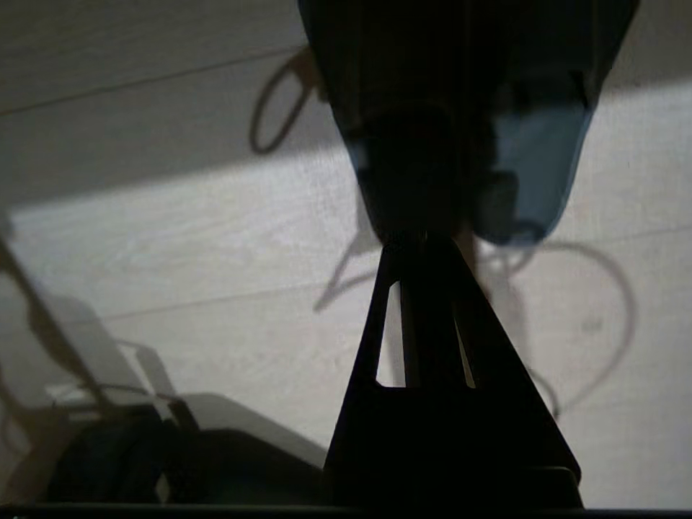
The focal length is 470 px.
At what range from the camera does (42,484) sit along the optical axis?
0.600m

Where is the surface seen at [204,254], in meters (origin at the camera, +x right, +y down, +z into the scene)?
(-0.126, -0.005, 0.431)

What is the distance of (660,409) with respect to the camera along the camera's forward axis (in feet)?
1.531

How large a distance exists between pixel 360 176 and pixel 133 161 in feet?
0.611

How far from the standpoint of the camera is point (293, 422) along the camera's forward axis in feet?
1.703

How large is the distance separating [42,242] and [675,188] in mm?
550

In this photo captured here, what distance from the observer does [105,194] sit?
41.3 cm

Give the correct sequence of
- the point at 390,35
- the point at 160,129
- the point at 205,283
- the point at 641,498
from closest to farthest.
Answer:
the point at 390,35 → the point at 160,129 → the point at 205,283 → the point at 641,498

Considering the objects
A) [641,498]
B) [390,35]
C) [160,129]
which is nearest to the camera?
[390,35]

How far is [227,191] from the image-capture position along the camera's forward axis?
401 mm

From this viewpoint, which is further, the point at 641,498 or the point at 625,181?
the point at 641,498

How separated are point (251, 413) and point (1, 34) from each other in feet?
1.302

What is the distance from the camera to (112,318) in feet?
1.553

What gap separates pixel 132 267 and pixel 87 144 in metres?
0.113

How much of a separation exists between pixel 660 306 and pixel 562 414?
0.503ft

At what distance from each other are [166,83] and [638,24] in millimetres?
348

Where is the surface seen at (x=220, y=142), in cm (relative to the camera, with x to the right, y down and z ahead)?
(-10.0, -9.4, 38.2)

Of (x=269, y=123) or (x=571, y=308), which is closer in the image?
(x=269, y=123)

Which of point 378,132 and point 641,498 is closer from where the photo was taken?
point 378,132

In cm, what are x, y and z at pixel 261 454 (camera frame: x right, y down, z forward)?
(-9.7, 22.5, 54.7)

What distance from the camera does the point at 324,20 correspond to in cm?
33.3

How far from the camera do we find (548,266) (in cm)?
40.4

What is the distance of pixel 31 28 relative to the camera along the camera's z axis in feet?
1.164
